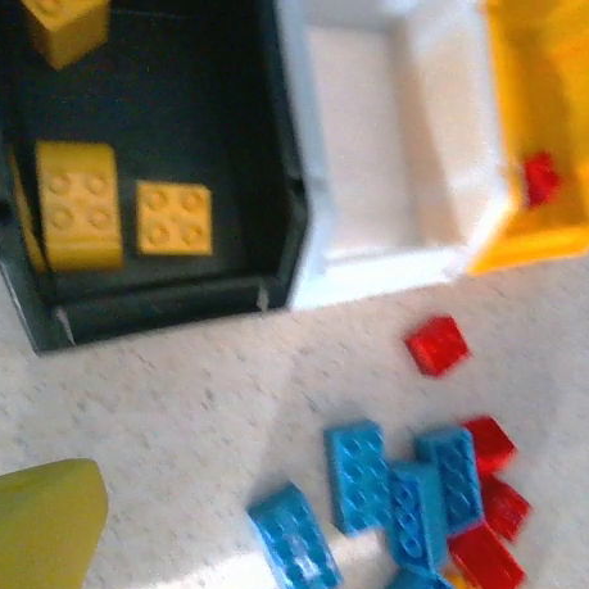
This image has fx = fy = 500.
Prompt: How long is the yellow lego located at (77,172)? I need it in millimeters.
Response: 60 mm

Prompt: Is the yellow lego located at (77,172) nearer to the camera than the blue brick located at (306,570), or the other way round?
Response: the yellow lego

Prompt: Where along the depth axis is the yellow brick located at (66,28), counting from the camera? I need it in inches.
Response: 8.6 in

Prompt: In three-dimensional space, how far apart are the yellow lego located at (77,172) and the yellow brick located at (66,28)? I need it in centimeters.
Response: 6.2 cm

